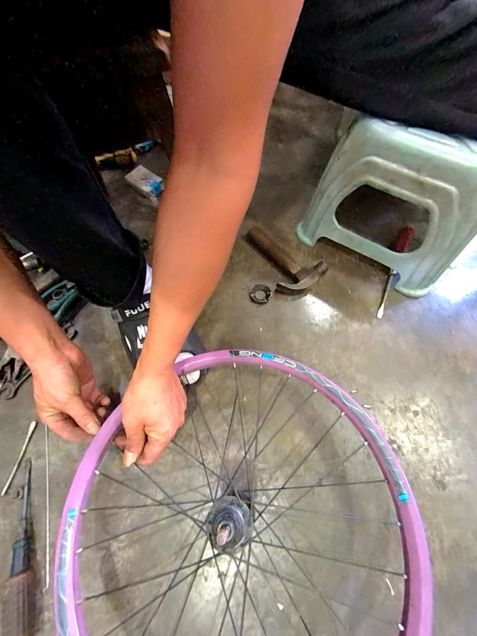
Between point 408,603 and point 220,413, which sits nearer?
point 408,603

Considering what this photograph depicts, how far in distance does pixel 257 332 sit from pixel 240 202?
10.76 inches

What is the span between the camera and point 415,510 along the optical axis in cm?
28.8

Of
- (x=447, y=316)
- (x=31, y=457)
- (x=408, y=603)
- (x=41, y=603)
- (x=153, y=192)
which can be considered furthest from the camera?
(x=153, y=192)

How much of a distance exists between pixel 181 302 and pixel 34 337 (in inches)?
8.63

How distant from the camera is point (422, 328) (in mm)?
476

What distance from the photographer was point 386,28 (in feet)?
1.068

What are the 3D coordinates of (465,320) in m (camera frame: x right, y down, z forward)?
(0.411, 0.004, 0.482)

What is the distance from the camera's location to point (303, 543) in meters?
0.353

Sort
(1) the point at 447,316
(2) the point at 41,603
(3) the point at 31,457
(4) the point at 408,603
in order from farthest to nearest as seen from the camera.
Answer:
(1) the point at 447,316 → (3) the point at 31,457 → (2) the point at 41,603 → (4) the point at 408,603

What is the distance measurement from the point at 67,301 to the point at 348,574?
2.034 ft

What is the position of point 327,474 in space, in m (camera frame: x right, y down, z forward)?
(0.130, 0.232, 0.386)

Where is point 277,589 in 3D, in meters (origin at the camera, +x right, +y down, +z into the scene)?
(0.050, 0.354, 0.335)

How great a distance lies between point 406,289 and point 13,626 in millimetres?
746

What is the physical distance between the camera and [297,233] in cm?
56.6

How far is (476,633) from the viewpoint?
0.313 m

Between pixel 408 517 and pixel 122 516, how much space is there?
372mm

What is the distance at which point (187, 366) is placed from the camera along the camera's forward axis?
1.287ft

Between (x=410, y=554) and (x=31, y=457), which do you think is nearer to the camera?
(x=410, y=554)

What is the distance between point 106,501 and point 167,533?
0.337 feet

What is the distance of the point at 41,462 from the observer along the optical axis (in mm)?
405

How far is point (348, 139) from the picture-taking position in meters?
0.403

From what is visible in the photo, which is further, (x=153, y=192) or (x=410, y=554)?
(x=153, y=192)
